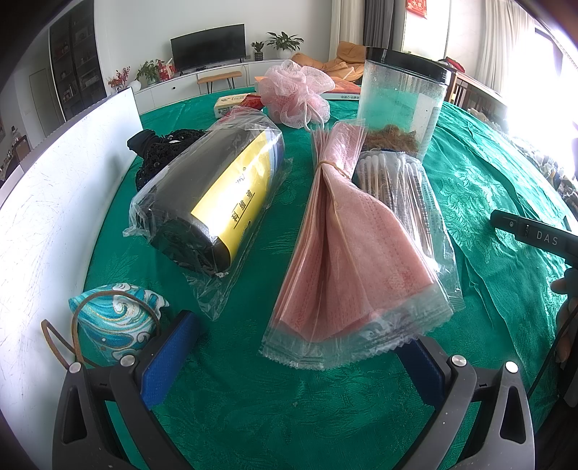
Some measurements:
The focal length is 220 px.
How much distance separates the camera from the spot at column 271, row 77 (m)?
~0.208 meters

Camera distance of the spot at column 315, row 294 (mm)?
~92 millimeters

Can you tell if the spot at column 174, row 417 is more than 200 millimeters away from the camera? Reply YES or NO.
NO

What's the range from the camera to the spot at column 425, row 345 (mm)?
~76 millimeters

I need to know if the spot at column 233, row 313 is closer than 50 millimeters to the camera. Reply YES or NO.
NO

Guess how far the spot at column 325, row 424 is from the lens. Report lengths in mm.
~79 millimeters

